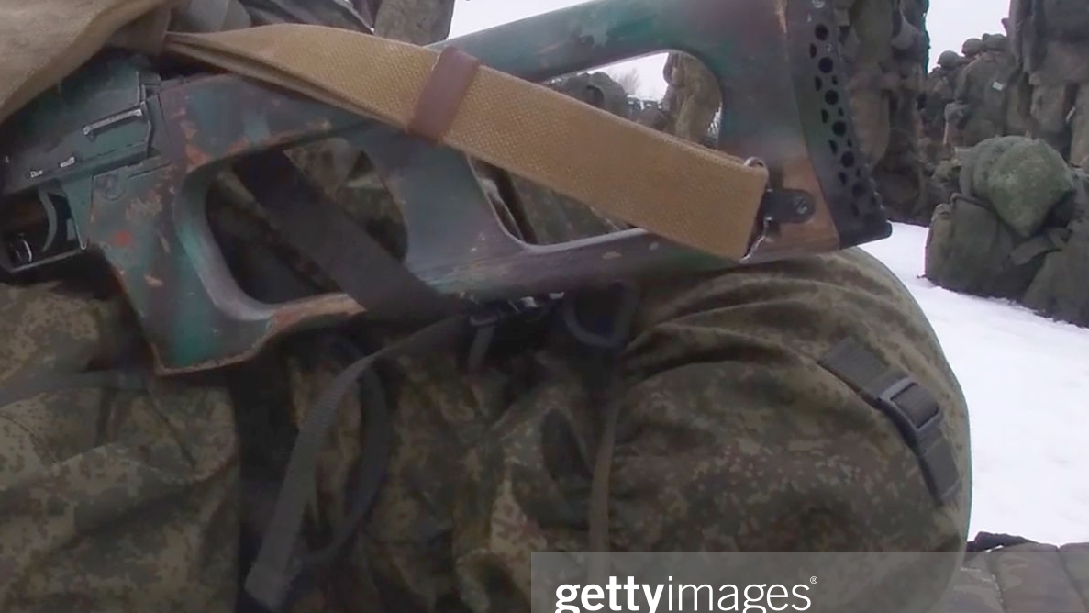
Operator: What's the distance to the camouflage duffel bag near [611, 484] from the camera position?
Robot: approximately 1157 millimetres
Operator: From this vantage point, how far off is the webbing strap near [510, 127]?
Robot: approximately 1101 millimetres
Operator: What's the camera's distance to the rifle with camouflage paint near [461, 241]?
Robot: approximately 1172 millimetres
